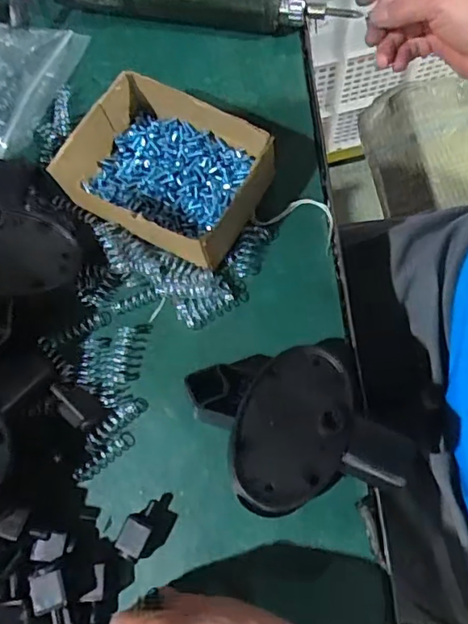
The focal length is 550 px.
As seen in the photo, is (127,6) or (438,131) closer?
(127,6)

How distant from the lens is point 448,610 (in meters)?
0.39

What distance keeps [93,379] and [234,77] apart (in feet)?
0.87

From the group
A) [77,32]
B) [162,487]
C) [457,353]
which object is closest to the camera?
[162,487]

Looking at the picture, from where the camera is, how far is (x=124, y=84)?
15.20 inches

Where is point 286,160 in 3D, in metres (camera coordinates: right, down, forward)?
(0.039, -0.114, 0.410)

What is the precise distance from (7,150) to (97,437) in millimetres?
218

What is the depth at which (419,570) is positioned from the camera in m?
0.39

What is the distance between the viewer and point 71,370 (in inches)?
14.89

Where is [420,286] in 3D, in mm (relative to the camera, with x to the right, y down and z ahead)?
(150, -20, 439)

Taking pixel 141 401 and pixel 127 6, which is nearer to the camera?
pixel 141 401

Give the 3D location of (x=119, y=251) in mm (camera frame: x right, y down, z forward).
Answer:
(-80, -42, 388)

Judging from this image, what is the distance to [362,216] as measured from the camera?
120.0 centimetres

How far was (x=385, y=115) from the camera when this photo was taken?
0.61 m

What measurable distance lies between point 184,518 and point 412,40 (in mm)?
399

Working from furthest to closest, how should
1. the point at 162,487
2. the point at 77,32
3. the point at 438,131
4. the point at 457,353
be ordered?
the point at 438,131, the point at 77,32, the point at 457,353, the point at 162,487

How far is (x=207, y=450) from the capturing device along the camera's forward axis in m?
0.36

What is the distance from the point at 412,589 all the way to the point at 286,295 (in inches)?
9.04

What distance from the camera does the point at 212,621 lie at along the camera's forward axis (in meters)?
0.28

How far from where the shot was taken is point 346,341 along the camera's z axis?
1.245 ft

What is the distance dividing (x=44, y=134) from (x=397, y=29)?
0.936ft

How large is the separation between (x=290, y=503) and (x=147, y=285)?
0.18 m

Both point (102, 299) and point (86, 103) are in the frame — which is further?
point (86, 103)
